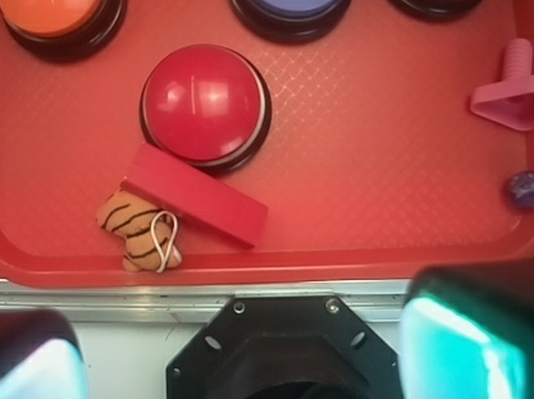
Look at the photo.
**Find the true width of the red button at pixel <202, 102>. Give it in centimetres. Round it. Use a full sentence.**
A gripper closing on the red button at pixel <202, 102> needs an opening of about 8 centimetres.

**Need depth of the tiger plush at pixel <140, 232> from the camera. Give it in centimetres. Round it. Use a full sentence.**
The tiger plush at pixel <140, 232> has a depth from the camera of 26 centimetres.

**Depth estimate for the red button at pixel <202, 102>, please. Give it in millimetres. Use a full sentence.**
The range from the camera to the red button at pixel <202, 102> is 257 millimetres.

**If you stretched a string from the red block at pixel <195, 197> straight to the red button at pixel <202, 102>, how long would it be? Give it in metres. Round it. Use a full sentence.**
From the red block at pixel <195, 197> to the red button at pixel <202, 102> it is 0.06 metres.

